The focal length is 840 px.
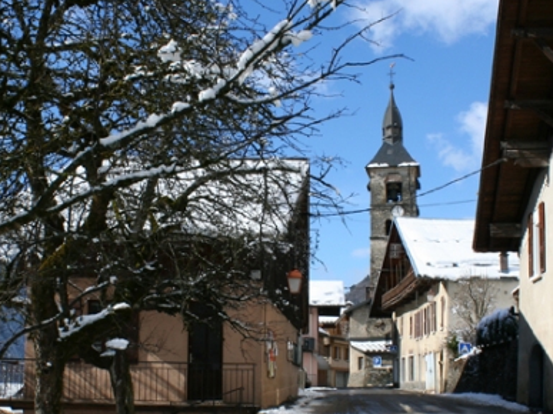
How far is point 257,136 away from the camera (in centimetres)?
552

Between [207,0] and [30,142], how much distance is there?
2.03m

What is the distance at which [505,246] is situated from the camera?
81.3 feet

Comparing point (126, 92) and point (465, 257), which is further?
point (465, 257)

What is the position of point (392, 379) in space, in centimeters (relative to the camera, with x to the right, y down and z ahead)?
(869, 1296, 6343)

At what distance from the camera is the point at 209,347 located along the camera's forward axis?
2055cm

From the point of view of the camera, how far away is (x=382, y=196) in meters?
76.0

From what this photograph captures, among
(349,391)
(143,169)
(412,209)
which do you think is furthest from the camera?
(412,209)

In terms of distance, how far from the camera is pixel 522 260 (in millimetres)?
22523

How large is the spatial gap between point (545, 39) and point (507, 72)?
3.86 feet

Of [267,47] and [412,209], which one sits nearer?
[267,47]

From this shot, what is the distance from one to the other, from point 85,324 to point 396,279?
44.6 metres

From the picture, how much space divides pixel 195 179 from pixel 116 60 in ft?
4.88

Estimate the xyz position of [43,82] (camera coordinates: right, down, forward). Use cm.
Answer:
(-162, -87, 584)

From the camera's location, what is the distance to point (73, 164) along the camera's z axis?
5.19 m

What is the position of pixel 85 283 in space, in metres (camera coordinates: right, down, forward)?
(-4.52, 1.80, 19.64)

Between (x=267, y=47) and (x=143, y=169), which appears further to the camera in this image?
(x=143, y=169)

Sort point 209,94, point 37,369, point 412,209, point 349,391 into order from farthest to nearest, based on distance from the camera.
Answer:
point 412,209 > point 349,391 > point 37,369 > point 209,94

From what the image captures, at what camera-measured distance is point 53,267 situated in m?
7.44

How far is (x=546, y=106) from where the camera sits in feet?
62.4

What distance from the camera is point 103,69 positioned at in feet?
19.1

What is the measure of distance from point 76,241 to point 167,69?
2.12 meters

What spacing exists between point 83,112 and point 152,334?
48.1 feet
